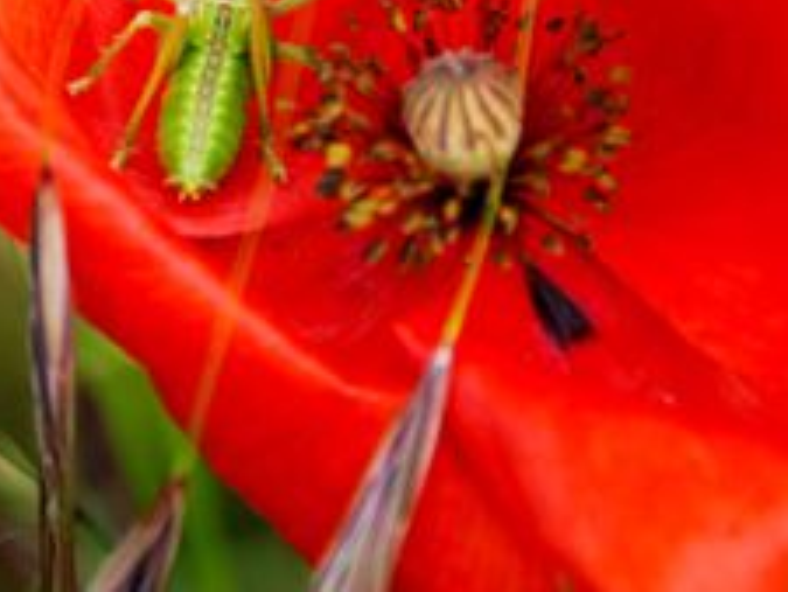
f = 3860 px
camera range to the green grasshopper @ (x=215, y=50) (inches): 8.3
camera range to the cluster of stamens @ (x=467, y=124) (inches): 8.0
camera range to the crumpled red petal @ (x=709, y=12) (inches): 8.3
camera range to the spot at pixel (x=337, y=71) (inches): 8.6
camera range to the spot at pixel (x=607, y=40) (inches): 8.5
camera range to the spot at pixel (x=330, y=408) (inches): 7.5
